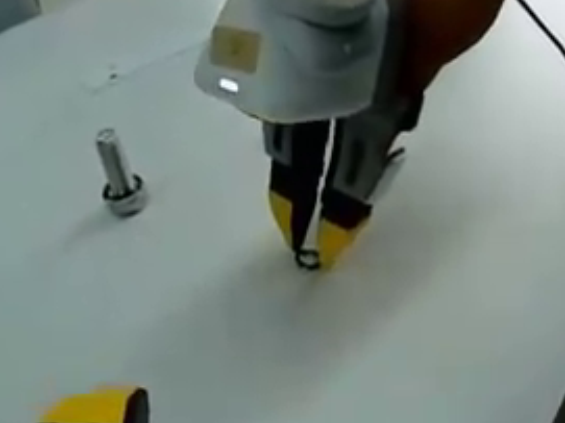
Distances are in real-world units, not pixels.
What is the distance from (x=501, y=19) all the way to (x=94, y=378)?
0.820m

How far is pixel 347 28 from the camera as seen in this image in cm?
13.9

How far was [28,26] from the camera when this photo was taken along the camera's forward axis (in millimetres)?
837

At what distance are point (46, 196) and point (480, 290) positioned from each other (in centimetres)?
35.9

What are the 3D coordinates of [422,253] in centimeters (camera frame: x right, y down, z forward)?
(9.4, 2.9, 28.7)

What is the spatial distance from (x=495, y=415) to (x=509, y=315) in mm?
70

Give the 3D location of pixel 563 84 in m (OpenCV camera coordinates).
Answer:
(0.371, -0.172, 0.486)

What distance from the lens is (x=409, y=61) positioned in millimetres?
191

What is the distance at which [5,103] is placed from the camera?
525mm

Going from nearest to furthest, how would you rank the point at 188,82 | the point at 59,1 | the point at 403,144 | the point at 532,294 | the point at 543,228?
1. the point at 532,294
2. the point at 543,228
3. the point at 403,144
4. the point at 188,82
5. the point at 59,1

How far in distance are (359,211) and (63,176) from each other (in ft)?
0.948

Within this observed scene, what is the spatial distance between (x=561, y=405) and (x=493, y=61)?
1.600 ft

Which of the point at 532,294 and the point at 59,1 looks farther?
the point at 59,1

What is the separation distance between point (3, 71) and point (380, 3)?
0.727 metres

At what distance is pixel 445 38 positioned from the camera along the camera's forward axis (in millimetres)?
185

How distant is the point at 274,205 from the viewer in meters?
0.277

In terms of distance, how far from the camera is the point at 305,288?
27.2 cm

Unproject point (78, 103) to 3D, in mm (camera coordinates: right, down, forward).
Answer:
(-255, -130, 493)

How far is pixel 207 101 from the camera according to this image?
466 millimetres

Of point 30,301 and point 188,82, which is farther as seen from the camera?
point 188,82

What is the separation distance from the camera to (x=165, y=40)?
62.5 cm

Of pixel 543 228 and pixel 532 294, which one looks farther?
pixel 543 228

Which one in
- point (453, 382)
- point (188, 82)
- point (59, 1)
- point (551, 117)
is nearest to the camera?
point (453, 382)
